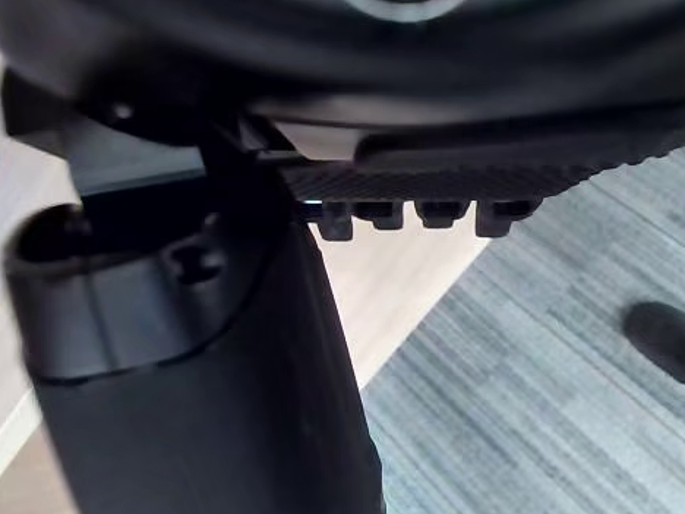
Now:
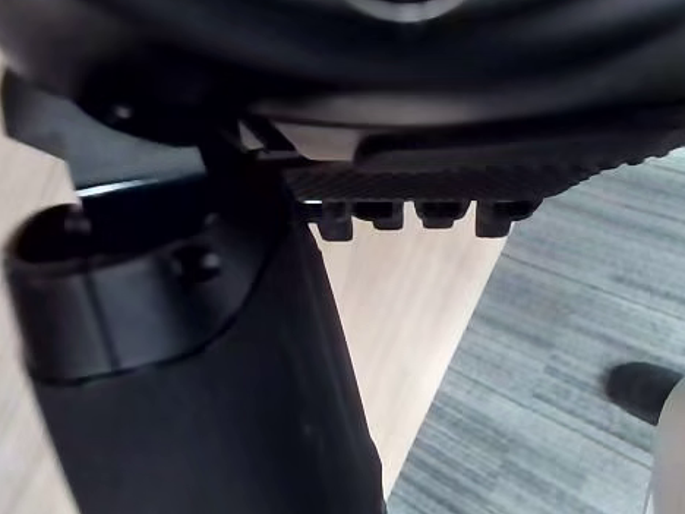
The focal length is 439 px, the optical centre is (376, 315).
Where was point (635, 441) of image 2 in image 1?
[633, 376]
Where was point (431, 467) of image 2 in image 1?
[429, 352]
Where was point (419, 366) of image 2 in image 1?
[447, 254]
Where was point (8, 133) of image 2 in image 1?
on the gripper
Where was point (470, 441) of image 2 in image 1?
[474, 338]
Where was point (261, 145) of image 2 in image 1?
on the gripper
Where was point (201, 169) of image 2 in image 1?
on the gripper
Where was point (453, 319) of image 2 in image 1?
hidden
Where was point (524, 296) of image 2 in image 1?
[573, 212]
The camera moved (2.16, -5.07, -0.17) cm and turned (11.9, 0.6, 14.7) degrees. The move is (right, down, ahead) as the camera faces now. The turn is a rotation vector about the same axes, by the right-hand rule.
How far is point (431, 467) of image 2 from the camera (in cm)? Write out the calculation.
Same point in image 1: (429, 352)
Lens distortion: small
Corrected for the turn = (429, 352) rotated by (-11.9, -0.6, -14.7) degrees = (446, 431)
Shift in y = 431 - 467 = -36 px
Pixels from centre = 431 - 315 = 116 px
Depth = (focal length · move down - pixels from centre · move ahead) / shift = (439 · (-5.07) - 116 · (-0.17)) / (-36) = (-2225.73 - (-19.72)) / (-36) = -2206.01 / (-36) = 61.3 cm
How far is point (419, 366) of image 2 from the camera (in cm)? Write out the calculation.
Same point in image 1: (447, 254)
Lens distortion: small
Corrected for the turn = (447, 254) rotated by (-11.9, -0.6, -14.7) degrees = (436, 329)
Shift in y = 329 - 366 = -37 px
Pixels from centre = 329 - 315 = 14 px
Depth = (focal length · move down - pixels from centre · move ahead) / shift = (439 · (-5.07) - 14 · (-0.17)) / (-37) = (-2225.73 - (-2.38)) / (-37) = -2223.35 / (-37) = 60.1 cm
